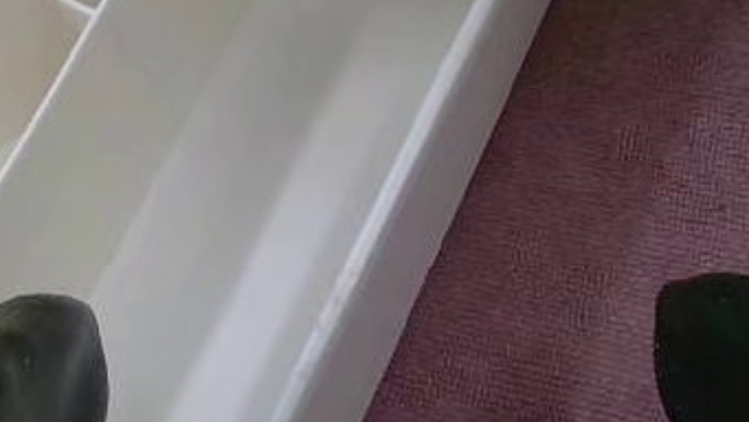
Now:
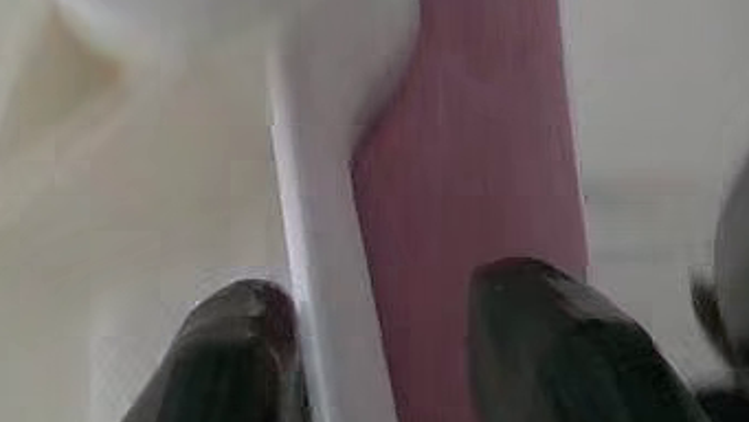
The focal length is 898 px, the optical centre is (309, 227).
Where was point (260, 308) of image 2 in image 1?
on the gripper
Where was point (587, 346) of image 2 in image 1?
on the gripper
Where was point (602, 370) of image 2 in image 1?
on the gripper
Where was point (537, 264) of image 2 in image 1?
on the gripper
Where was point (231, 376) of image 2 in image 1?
on the gripper
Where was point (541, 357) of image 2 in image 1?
on the gripper
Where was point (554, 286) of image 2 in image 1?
on the gripper
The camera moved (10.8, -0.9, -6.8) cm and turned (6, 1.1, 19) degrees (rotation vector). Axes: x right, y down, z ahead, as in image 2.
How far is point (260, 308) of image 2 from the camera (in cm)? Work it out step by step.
Same point in image 1: it moves with the camera, so can't triangulate
Depth: about 8.9 cm
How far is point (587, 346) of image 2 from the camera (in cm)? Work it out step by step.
Same point in image 1: it moves with the camera, so can't triangulate
Depth: about 7.3 cm
